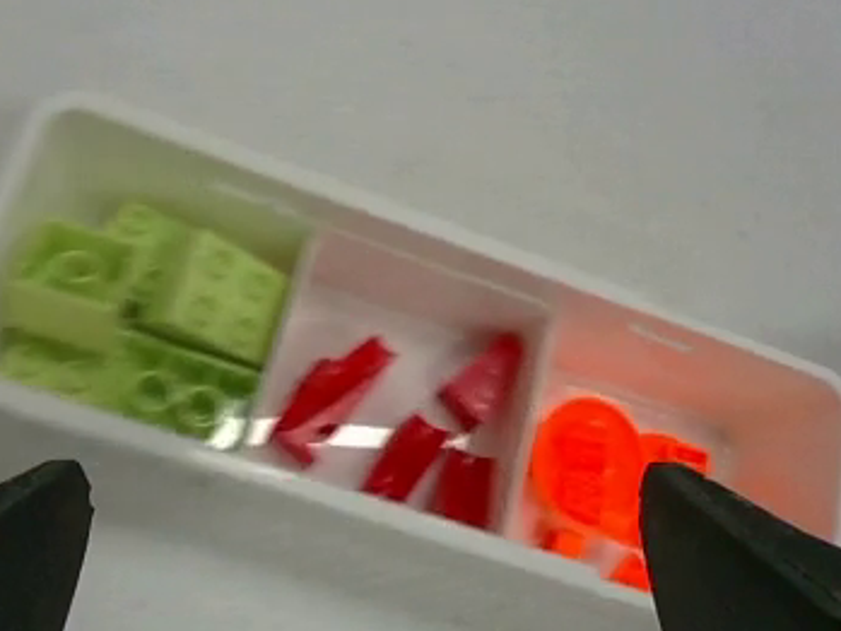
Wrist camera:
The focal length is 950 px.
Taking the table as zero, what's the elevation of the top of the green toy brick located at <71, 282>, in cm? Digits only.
5
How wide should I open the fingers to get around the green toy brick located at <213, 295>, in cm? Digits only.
4
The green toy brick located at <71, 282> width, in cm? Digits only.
3
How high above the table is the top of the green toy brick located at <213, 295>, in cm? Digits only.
4
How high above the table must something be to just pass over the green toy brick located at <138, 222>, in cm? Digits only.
3
